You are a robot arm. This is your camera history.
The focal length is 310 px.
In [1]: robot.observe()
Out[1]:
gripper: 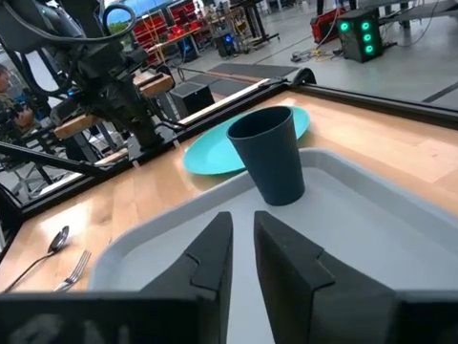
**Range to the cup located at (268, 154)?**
The photo places the cup located at (268, 154) at a depth of 0.35 meters.

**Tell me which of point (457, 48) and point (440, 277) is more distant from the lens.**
From the camera's viewpoint, the farther of point (457, 48) and point (440, 277) is point (457, 48).

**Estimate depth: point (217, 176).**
The distance between the lens and point (217, 176) is 0.53 meters.

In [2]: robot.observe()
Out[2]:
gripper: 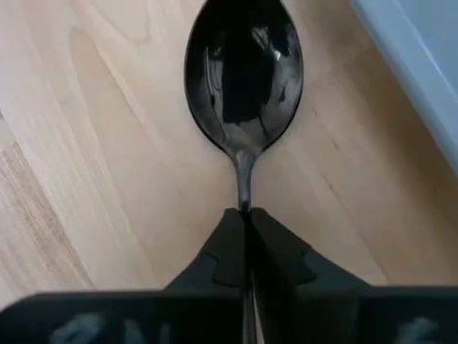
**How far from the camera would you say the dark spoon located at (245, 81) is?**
Along the camera's viewing axis, the dark spoon located at (245, 81) is 0.09 meters out.

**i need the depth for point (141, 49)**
The camera is separated from point (141, 49) by 0.10 meters.

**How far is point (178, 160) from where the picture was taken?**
From the viewpoint of this photo, point (178, 160) is 0.10 meters away.

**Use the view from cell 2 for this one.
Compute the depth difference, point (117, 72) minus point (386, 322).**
The offset in depth of point (117, 72) relative to point (386, 322) is 0.07 meters.

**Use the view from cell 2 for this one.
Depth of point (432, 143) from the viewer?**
The distance from the camera to point (432, 143) is 0.10 meters.

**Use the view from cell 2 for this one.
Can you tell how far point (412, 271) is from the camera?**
Along the camera's viewing axis, point (412, 271) is 0.10 meters out.

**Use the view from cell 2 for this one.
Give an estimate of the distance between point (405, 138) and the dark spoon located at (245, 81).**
The distance of point (405, 138) from the dark spoon located at (245, 81) is about 0.05 meters.

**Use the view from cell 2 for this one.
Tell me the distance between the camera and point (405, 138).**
The photo places point (405, 138) at a depth of 0.10 meters.

